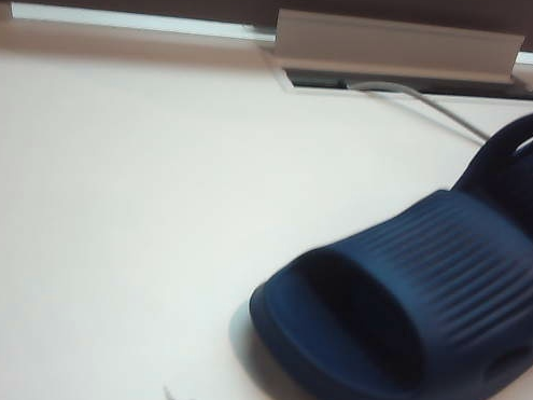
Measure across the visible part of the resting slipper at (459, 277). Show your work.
Real span ≈ 10.6 cm
Edges: (414, 205), (520, 374)
Apparent span = sqrt((520 - 414)^2 + (374 - 205)^2) = 199 px
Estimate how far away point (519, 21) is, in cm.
70.8
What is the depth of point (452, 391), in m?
0.232
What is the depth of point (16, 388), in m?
0.223
